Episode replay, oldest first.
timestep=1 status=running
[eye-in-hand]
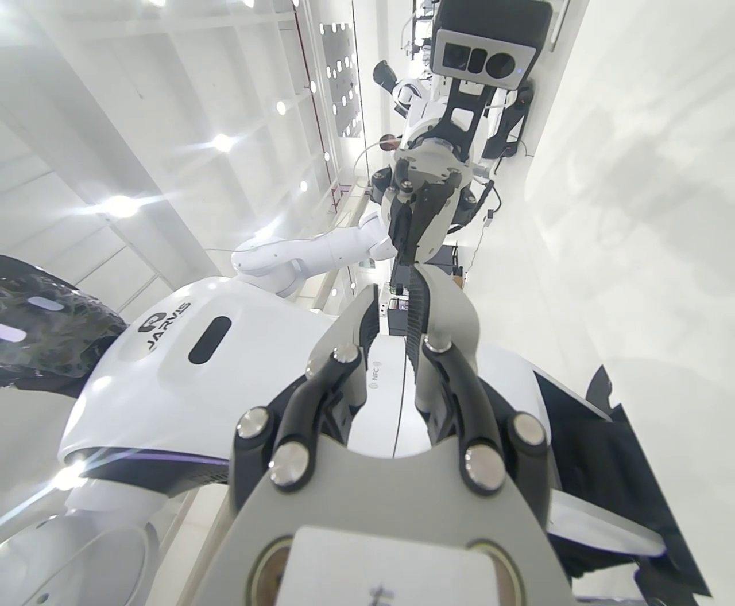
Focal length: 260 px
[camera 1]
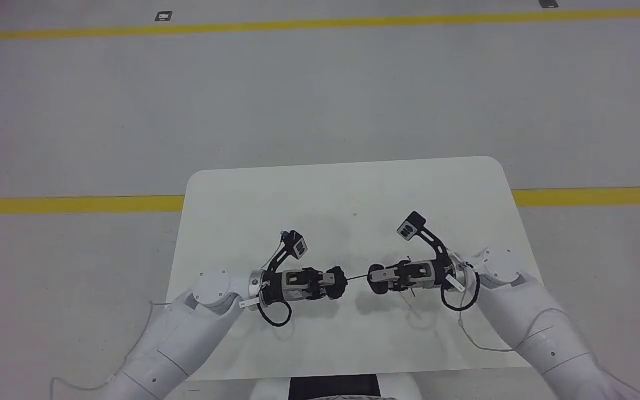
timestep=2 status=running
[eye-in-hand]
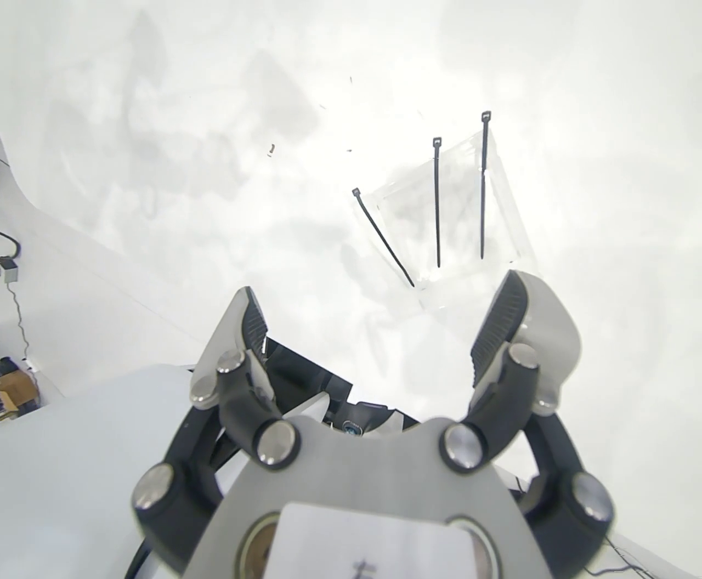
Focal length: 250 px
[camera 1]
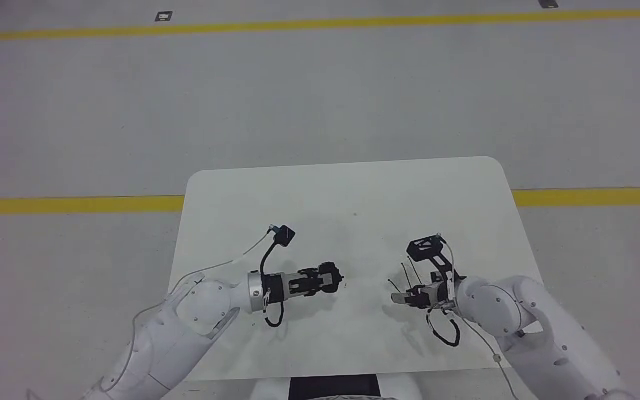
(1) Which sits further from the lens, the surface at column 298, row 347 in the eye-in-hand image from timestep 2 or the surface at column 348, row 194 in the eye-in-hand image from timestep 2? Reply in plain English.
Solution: The surface at column 298, row 347 in the eye-in-hand image from timestep 2.
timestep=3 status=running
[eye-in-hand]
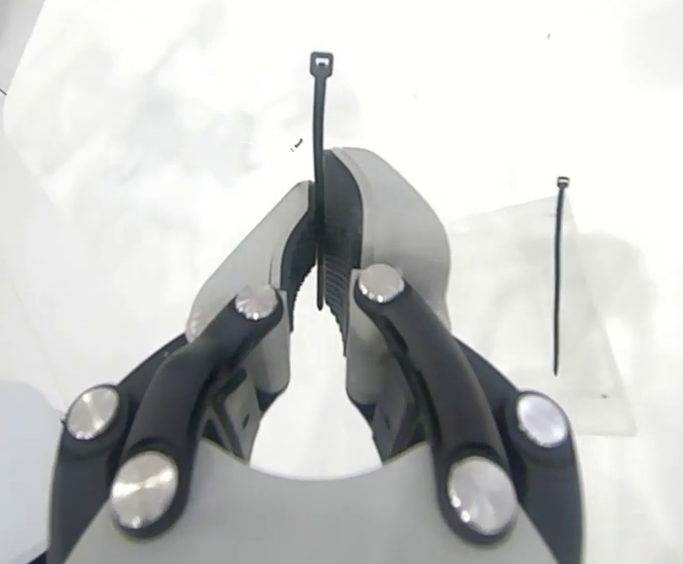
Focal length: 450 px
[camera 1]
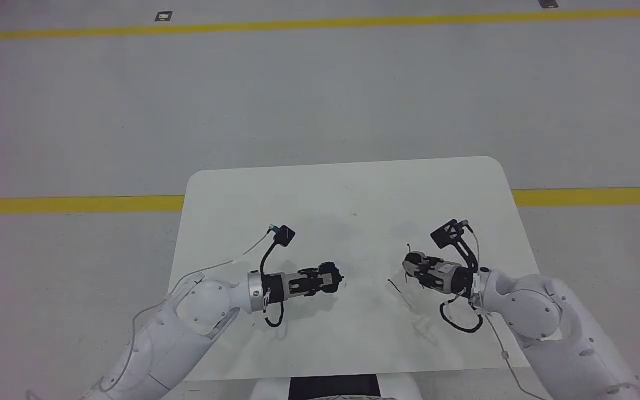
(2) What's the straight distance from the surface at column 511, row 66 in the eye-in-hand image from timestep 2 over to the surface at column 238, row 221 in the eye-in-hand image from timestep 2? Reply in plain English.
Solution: My estimate is 0.26 m.
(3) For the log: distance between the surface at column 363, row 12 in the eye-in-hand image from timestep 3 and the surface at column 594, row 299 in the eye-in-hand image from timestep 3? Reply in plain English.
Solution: ~0.22 m
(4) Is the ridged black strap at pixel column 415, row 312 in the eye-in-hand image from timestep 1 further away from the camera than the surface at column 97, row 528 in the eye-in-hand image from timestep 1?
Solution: No
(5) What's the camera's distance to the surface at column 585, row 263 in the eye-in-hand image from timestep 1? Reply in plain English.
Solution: 0.32 m or so.
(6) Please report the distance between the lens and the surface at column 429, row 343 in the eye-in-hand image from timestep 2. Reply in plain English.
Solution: That's 0.22 m.
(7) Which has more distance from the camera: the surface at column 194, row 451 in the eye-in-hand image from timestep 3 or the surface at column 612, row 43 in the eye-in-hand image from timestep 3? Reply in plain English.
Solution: The farther one is the surface at column 612, row 43 in the eye-in-hand image from timestep 3.
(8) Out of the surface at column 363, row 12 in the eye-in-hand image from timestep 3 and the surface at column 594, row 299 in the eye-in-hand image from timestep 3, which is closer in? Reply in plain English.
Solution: It looks like the surface at column 594, row 299 in the eye-in-hand image from timestep 3 is nearer.
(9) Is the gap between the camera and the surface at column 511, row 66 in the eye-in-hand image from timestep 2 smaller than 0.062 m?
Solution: No
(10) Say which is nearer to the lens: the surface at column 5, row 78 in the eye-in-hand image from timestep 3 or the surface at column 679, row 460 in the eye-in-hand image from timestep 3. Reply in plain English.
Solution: Closer: the surface at column 679, row 460 in the eye-in-hand image from timestep 3
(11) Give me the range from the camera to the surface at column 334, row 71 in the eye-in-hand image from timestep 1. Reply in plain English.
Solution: Its depth is about 5.75 m.
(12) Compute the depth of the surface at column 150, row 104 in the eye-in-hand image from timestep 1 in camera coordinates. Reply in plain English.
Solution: The camera is 3.45 m from the surface at column 150, row 104 in the eye-in-hand image from timestep 1.
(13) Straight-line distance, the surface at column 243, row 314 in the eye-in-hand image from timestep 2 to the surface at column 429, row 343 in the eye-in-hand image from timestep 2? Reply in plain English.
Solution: Looks like 0.17 m.
